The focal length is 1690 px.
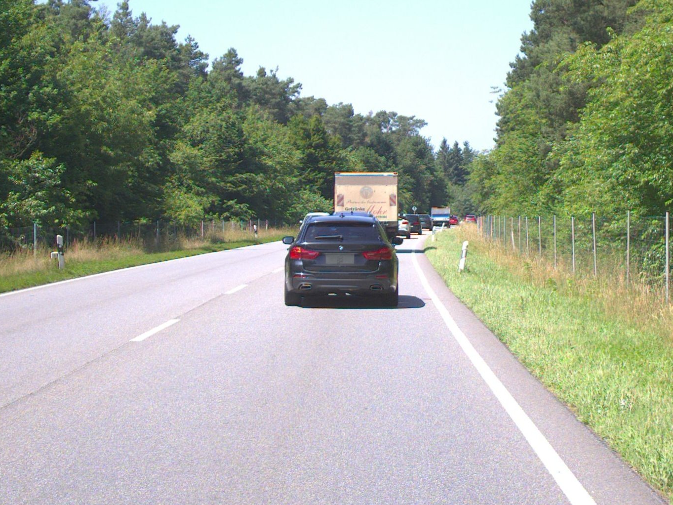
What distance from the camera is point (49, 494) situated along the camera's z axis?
9191 millimetres

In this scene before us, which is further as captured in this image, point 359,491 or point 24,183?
point 24,183

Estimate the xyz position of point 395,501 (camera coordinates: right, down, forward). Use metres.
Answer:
(0.32, 1.33, 9.08)

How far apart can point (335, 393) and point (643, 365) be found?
10.9ft

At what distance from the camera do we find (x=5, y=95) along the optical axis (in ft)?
200

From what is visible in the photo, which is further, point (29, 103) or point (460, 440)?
point (29, 103)

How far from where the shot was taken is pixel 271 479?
31.8ft

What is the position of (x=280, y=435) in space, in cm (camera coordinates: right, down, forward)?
(-38, 124, 1161)

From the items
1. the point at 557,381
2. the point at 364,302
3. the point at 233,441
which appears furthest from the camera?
the point at 364,302

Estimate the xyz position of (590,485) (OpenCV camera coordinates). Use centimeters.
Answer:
(143, 131, 954)

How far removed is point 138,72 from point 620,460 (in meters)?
62.1

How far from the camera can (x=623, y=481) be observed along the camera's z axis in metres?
9.71

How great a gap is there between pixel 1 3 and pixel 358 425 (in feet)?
171

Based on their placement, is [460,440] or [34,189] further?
[34,189]

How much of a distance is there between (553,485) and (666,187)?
115 feet

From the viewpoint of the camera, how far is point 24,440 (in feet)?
37.1

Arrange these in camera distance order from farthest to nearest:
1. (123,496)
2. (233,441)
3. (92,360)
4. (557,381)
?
(92,360)
(557,381)
(233,441)
(123,496)

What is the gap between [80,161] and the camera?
6246cm

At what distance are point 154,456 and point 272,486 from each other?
1.31m

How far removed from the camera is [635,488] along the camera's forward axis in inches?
371

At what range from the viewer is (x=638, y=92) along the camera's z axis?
37.1 metres

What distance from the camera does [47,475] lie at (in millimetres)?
9884

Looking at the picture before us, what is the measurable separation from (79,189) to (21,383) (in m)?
42.2
